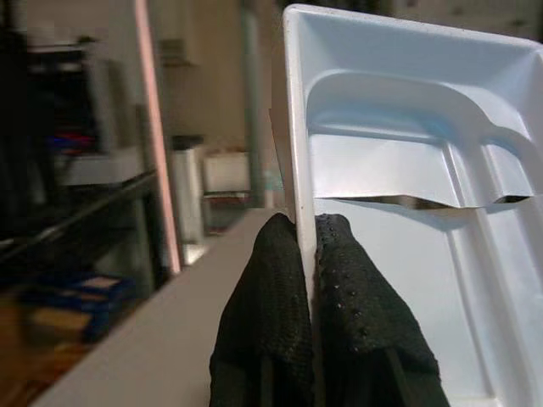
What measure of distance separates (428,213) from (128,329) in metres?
0.35

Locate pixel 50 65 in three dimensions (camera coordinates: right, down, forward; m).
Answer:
(-0.622, -0.389, 0.946)

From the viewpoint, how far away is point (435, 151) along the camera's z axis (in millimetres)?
140

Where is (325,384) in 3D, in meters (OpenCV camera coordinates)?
(0.010, 0.033, 0.064)

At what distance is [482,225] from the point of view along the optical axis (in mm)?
131

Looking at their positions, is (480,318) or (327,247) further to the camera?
(480,318)

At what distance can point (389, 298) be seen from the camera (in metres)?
0.06

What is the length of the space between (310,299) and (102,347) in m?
0.35

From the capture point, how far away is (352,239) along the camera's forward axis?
0.249 feet

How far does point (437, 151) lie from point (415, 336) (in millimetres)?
102

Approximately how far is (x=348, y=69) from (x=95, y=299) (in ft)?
3.10

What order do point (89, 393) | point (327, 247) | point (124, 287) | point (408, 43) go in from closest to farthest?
point (327, 247) → point (408, 43) → point (89, 393) → point (124, 287)

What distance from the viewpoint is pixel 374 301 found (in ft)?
0.20

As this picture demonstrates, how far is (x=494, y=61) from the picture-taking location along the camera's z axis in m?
0.12

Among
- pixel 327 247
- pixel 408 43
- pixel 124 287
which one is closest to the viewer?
pixel 327 247

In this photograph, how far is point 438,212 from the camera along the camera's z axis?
132mm

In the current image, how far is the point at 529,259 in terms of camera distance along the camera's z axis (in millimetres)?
127

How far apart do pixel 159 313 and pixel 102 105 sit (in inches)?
30.45

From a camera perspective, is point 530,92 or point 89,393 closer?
point 530,92

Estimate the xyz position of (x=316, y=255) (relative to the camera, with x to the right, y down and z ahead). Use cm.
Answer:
(0.9, 1.1, 7.6)

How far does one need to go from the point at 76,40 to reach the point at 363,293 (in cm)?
115.3

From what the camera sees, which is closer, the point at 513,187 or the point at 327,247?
the point at 327,247

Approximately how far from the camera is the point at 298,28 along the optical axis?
100 millimetres
